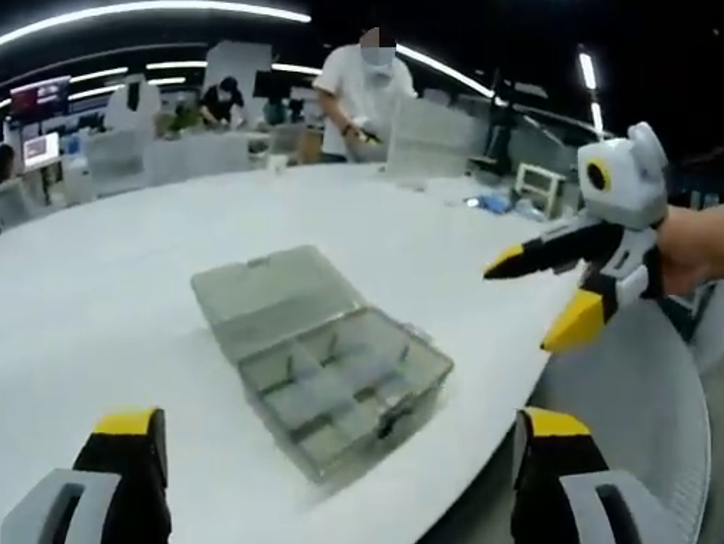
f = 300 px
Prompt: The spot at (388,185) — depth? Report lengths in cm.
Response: Around 115.4 centimetres.

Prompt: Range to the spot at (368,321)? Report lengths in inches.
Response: That's 13.1 inches.

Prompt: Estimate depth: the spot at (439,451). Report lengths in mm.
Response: Maybe 232 millimetres.

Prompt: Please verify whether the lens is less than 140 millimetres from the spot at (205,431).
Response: no

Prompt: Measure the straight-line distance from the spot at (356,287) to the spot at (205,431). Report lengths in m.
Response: Roughly 0.302 metres in a straight line.

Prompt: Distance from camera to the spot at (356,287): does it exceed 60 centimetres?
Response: no

